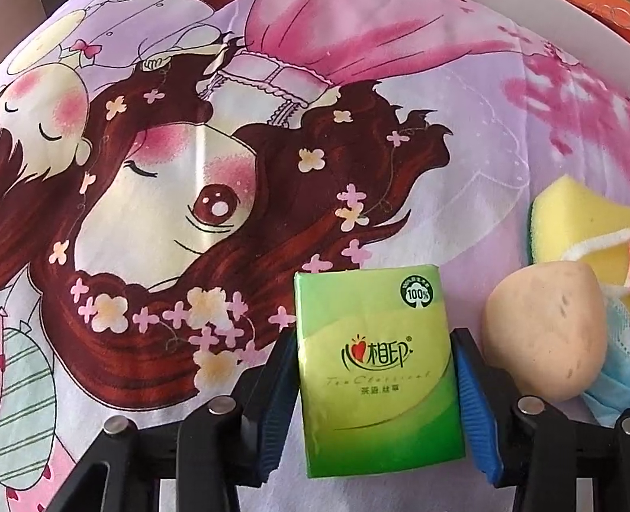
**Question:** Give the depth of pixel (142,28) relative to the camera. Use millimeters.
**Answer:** 177mm

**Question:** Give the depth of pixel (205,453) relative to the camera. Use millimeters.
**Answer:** 66mm

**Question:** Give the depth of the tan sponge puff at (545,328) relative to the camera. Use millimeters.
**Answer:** 91mm

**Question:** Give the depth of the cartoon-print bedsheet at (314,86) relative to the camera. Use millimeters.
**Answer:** 175mm

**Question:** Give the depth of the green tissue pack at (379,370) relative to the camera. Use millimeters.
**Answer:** 99mm

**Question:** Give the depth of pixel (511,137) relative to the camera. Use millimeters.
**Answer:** 173mm

